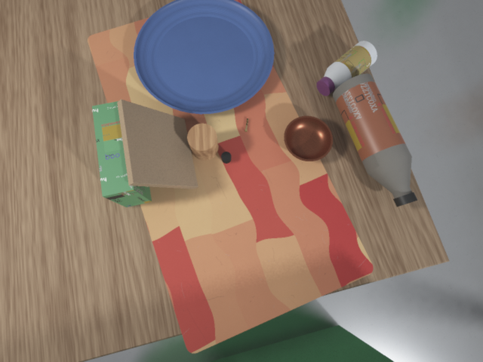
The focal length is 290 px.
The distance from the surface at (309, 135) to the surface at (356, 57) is 15.3 cm.
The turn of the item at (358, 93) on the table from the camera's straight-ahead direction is 22°.
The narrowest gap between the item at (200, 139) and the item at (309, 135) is 10.9 cm.
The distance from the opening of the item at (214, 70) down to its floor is 1.4 cm.
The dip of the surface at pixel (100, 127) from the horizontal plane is 0°.
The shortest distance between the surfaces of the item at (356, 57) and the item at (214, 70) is 8.3 cm.
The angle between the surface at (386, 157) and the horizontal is 32°.
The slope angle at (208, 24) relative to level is 0°.
